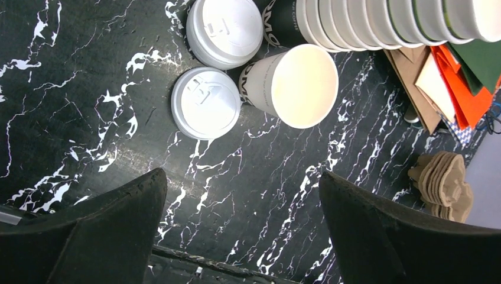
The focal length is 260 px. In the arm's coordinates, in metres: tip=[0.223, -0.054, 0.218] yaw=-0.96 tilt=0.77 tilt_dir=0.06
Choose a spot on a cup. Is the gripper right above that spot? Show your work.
Cup: pixel (288, 83)
Where the gripper would land: (171, 123)
Error right in the image ≈ 0.097 m
Error up in the image ≈ 0.052 m
Image right, in the arm's axes = (cos(yaw), sin(yaw)) = (cos(-0.96), sin(-0.96)) = (0.574, -0.819)
Image up, in the arm's axes = (-sin(yaw), cos(yaw)) = (0.819, 0.574)
Move = error right × image right + error up × image up = 0.097 × (0.574, -0.819) + 0.052 × (0.819, 0.574) = (0.098, -0.050) m
Goal = tip + move = (0.223, -0.054) + (0.098, -0.050) = (0.321, -0.104) m
Length of the move = √(0.098² + (-0.050)²) = 0.110 m
Lined up (within 0.02 m)? 0.110 ≥ 0.02, so no
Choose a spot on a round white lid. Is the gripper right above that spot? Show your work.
Round white lid: pixel (232, 20)
Where the gripper would land: (171, 123)
Error right in the image ≈ 0.067 m
Error up in the image ≈ 0.120 m
Image right, in the arm's axes = (cos(yaw), sin(yaw)) = (cos(-0.96), sin(-0.96)) = (0.574, -0.819)
Image up, in the arm's axes = (-sin(yaw), cos(yaw)) = (0.819, 0.574)
Move = error right × image right + error up × image up = 0.067 × (0.574, -0.819) + 0.120 × (0.819, 0.574) = (0.137, 0.014) m
Goal = tip + move = (0.223, -0.054) + (0.137, 0.014) = (0.360, -0.040) m
Length of the move = √(0.137² + 0.014²) = 0.138 m
Lined up (within 0.02 m)? 0.138 ≥ 0.02, so no
